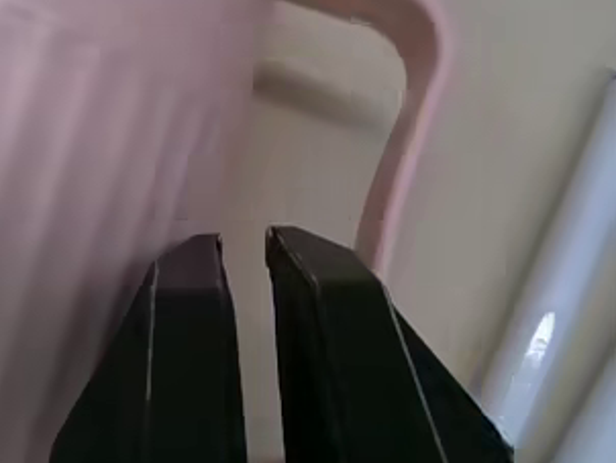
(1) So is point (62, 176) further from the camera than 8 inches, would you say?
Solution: no
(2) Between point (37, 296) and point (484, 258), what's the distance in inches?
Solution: approximately 4 inches
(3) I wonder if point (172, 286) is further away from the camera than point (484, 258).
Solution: no
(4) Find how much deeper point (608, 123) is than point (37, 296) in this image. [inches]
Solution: approximately 3 inches
